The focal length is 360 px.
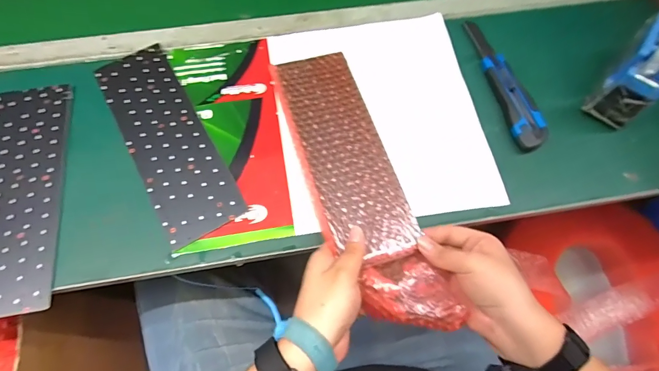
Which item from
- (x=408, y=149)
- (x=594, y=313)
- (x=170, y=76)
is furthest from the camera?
(x=594, y=313)

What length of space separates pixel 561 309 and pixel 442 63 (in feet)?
2.87

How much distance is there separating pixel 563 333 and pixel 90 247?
1.570ft

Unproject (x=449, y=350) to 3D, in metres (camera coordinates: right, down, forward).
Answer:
(0.154, 0.211, 0.467)

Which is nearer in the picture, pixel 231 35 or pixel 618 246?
pixel 231 35

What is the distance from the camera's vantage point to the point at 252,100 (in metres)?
0.48

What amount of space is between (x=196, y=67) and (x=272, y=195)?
21.7 centimetres

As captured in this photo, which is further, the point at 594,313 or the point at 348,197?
the point at 594,313

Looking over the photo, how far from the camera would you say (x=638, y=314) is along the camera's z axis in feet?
3.36

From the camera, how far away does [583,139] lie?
1.720 feet

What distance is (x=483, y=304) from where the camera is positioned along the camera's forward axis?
1.099 ft

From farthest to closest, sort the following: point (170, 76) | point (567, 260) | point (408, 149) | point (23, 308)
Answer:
point (567, 260)
point (408, 149)
point (170, 76)
point (23, 308)

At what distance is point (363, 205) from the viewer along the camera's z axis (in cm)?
39.1

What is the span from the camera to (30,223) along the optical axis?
0.41 metres

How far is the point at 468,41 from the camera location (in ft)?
1.67

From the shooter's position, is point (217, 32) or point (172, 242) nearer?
point (172, 242)

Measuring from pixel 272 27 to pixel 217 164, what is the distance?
0.23 m

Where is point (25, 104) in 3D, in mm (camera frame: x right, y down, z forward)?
(-387, -104, 464)

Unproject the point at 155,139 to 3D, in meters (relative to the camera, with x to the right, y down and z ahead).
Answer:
(-0.215, -0.057, 0.450)

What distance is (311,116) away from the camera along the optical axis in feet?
1.44

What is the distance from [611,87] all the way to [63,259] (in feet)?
2.15

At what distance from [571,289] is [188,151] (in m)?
1.27

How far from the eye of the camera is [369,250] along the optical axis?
1.214 feet
